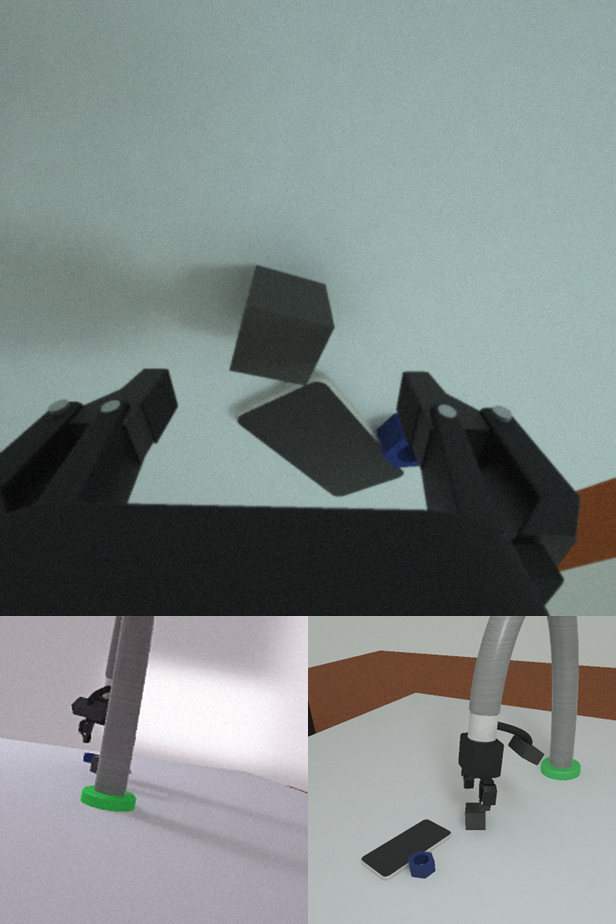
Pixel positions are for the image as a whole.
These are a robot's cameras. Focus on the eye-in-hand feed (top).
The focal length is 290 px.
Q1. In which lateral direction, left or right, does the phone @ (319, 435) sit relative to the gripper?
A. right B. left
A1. A

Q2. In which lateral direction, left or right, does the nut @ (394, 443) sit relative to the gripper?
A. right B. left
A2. A

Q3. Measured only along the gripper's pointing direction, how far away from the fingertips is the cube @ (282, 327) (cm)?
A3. 2.0 cm.

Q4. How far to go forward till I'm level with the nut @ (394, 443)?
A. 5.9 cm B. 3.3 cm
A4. A

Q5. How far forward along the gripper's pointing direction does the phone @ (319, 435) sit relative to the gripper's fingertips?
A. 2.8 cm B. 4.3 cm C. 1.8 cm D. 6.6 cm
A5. D

